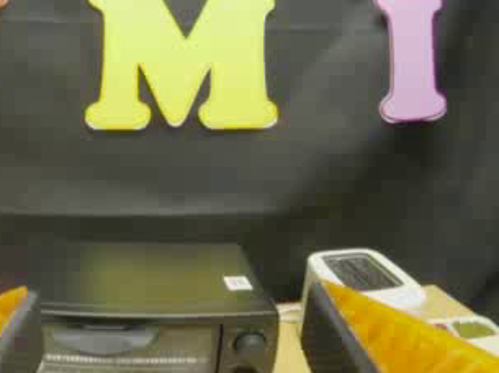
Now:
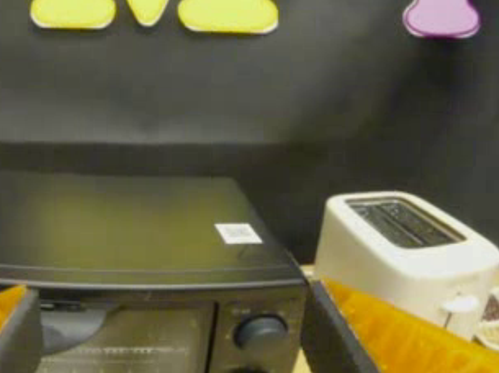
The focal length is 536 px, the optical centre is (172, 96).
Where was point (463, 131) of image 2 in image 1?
[437, 193]
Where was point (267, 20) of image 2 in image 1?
[269, 117]
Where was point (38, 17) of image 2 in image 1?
[91, 121]
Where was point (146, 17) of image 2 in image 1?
[174, 119]
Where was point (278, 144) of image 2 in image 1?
[280, 212]
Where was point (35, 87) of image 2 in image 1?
[92, 173]
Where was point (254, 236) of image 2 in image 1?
[247, 284]
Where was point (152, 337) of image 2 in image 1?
[179, 347]
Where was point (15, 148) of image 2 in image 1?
[78, 219]
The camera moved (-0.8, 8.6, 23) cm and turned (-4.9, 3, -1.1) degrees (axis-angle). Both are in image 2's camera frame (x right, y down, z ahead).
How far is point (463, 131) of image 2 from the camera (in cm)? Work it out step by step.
Match in image 1: (437, 193)
Lens distortion: too large to triangulate
Depth by eye ≈ 82.8 cm
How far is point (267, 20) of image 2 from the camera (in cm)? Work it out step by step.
Match in image 1: (269, 117)
Lens distortion: too large to triangulate
Depth by eye ≈ 74.5 cm
